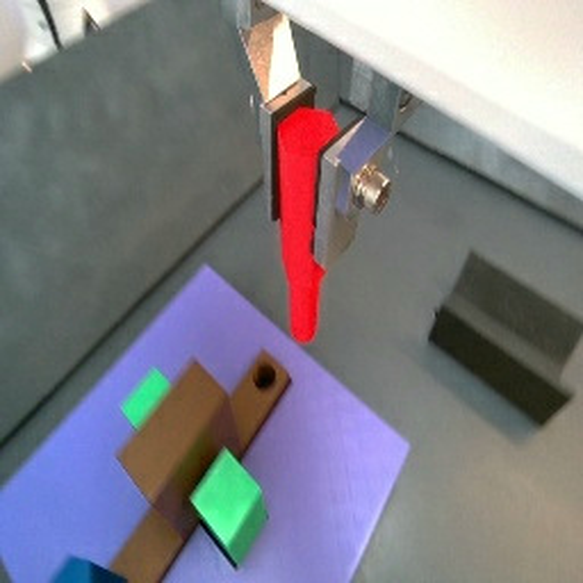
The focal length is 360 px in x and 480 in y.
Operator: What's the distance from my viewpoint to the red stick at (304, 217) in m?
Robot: 0.141 metres.
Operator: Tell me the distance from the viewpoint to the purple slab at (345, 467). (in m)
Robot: 0.268 metres.
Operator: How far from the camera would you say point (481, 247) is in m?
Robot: 0.443 metres.
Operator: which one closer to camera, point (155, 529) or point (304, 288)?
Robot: Point (304, 288).
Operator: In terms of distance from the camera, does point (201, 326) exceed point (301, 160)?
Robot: Yes.
